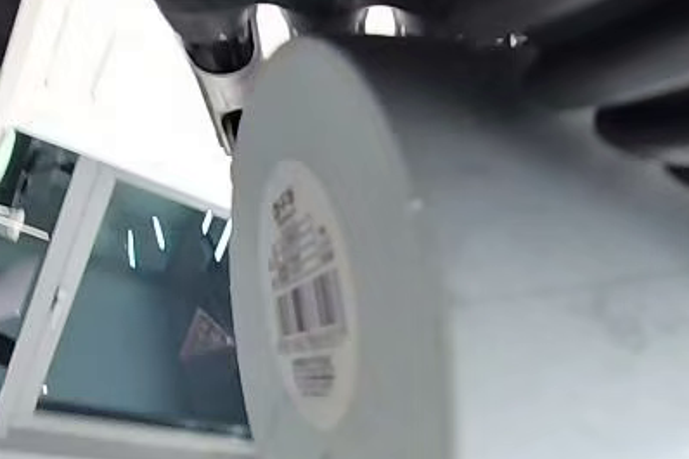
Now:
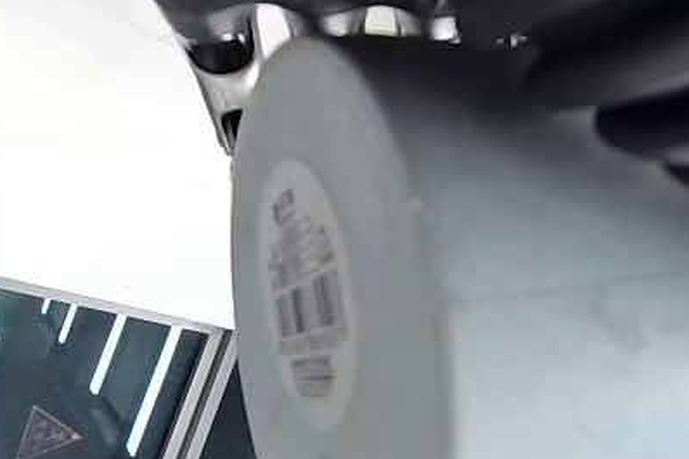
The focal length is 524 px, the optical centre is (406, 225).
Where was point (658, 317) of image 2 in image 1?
moved
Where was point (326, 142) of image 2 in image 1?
moved
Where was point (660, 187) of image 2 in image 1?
moved
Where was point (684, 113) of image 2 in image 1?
on the gripper
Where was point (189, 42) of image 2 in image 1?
on the gripper
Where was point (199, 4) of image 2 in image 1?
on the gripper
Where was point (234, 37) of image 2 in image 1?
on the gripper
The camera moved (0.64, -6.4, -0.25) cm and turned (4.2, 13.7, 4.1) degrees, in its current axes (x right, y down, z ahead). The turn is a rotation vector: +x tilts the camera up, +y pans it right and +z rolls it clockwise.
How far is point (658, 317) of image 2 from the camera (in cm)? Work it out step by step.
In image 1: it moved, so can't triangulate
Depth ≈ 7.0 cm
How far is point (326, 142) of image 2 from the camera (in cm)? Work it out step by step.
In image 1: it moved, so can't triangulate
Depth ≈ 7.5 cm
